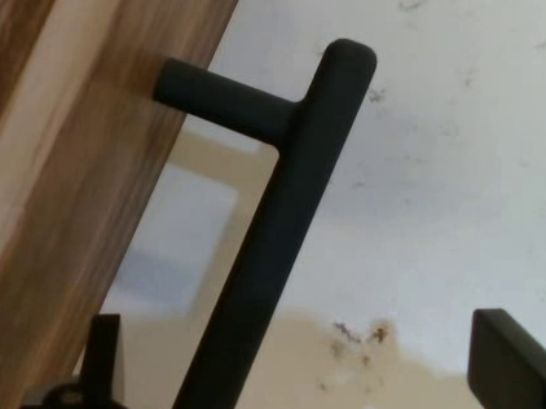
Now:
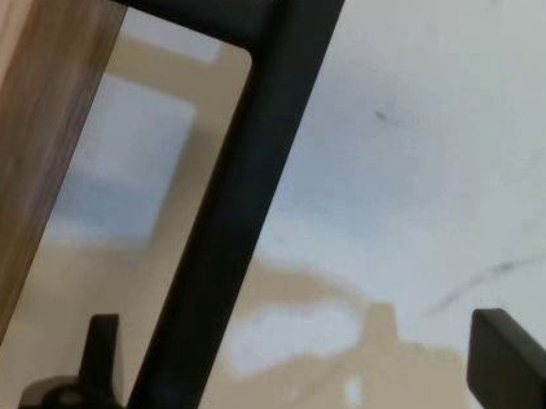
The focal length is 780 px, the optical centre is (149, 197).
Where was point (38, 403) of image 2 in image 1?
on the gripper
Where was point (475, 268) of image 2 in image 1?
out of view
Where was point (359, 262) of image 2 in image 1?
out of view
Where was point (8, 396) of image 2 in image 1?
out of view
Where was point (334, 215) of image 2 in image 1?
out of view
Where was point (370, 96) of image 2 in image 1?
out of view
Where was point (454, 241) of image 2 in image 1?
out of view
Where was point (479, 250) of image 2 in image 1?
out of view
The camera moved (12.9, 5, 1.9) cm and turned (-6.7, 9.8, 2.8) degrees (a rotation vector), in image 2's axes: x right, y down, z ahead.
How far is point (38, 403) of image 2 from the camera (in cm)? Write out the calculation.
Match in image 1: it moves with the camera, so can't triangulate
Depth by eye: about 13.1 cm
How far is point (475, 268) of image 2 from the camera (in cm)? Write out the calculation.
Match in image 1: out of view, so can't triangulate
Depth by eye: about 24.9 cm
